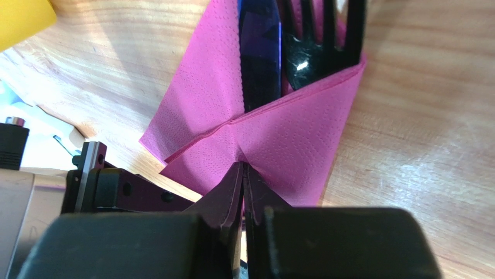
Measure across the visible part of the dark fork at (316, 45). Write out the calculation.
Actual span ≈ 2.4 cm
Edge pixels: (282, 45), (362, 45)
Span in pixels = 362 - 282 = 80 px
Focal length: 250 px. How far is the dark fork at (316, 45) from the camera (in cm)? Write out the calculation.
Distance from the camera = focal length · actual span / span in pixels = 250 · 2.4 / 80 = 7.5 cm
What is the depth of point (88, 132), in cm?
38.0
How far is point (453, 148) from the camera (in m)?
0.073
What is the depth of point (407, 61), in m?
0.065
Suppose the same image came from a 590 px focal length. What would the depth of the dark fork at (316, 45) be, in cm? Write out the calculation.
Distance from the camera = focal length · actual span / span in pixels = 590 · 2.4 / 80 = 17.7 cm
